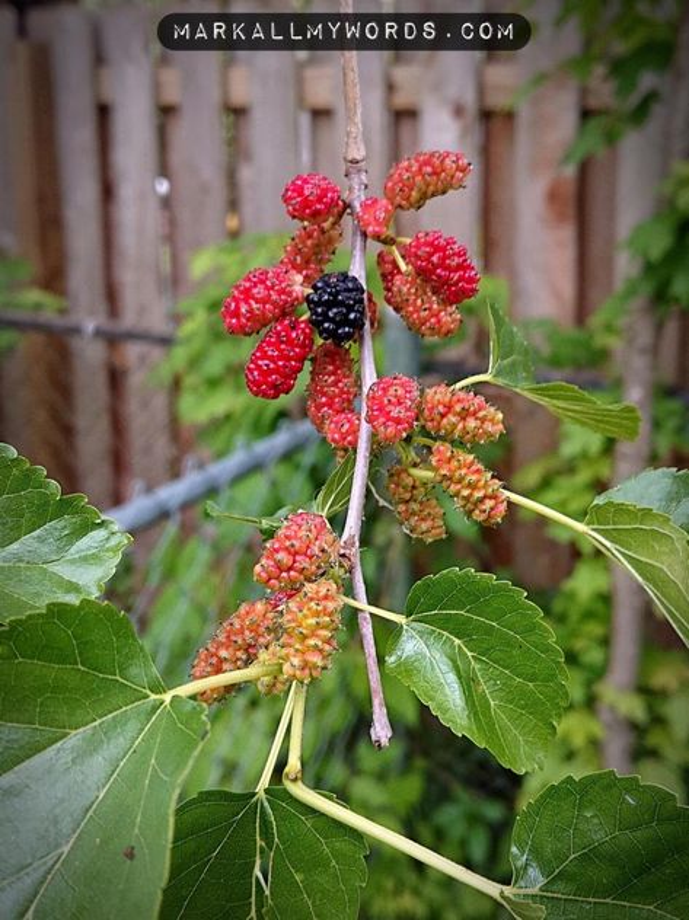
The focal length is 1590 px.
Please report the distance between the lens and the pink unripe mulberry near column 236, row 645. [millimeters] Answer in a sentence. It's roughly 290 mm from the lens.
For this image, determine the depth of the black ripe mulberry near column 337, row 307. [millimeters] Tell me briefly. Depth: 304 mm.
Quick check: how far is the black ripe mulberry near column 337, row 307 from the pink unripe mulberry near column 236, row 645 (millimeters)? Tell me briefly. 67 mm
